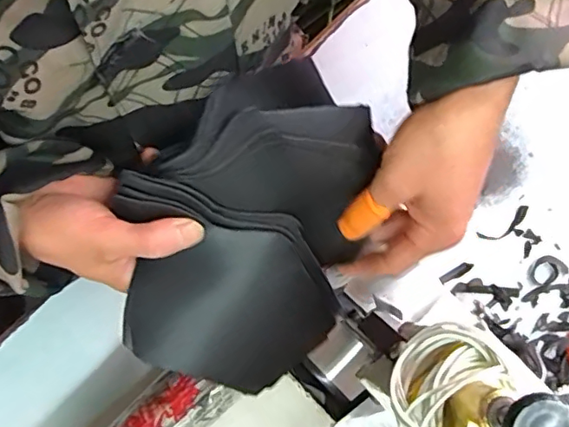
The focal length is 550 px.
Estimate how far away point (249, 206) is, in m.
0.302
